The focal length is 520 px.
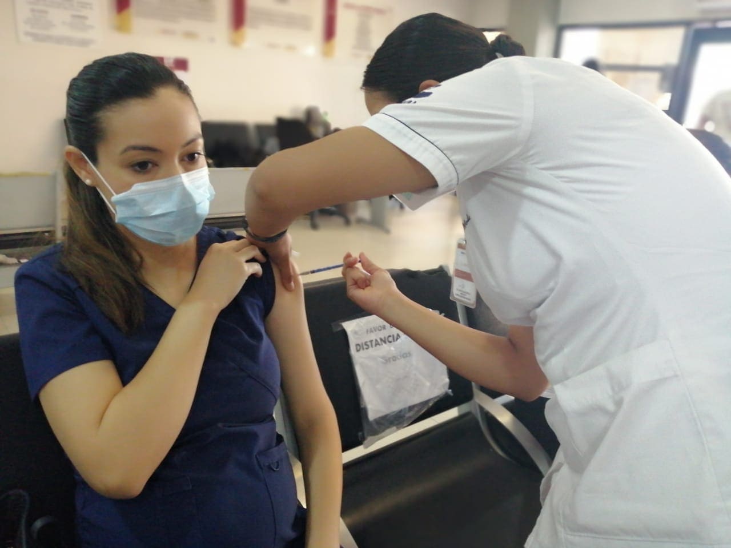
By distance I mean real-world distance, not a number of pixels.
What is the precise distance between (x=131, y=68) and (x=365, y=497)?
1158 millimetres

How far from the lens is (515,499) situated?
146 centimetres

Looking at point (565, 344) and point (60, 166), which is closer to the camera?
point (565, 344)

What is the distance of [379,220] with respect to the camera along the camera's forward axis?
615cm

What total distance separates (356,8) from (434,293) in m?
5.39

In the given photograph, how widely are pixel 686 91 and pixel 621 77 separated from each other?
107cm

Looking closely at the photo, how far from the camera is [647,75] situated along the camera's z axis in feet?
21.5

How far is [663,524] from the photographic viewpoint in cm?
68

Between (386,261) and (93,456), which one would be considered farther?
(386,261)

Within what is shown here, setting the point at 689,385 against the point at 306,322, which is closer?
the point at 689,385

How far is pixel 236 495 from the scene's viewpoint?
0.90m

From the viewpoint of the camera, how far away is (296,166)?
66 cm

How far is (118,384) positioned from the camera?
0.82 metres

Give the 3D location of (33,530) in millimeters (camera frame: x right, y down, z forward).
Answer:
(-577, 446, 896)

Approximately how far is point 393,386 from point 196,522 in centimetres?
69

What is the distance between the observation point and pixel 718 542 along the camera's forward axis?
2.13ft

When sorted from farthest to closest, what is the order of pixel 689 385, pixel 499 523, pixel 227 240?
1. pixel 499 523
2. pixel 227 240
3. pixel 689 385

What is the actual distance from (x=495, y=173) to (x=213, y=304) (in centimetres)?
52

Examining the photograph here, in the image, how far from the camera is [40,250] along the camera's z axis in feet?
3.23

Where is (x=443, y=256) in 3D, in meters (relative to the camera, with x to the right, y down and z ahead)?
(0.77, -0.17, 5.11)

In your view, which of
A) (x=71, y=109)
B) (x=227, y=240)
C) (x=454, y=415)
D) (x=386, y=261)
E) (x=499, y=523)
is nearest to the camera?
(x=71, y=109)

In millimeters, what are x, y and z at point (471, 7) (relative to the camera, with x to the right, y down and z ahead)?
(1514, -3815, 7363)

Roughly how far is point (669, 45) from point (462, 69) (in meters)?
6.93
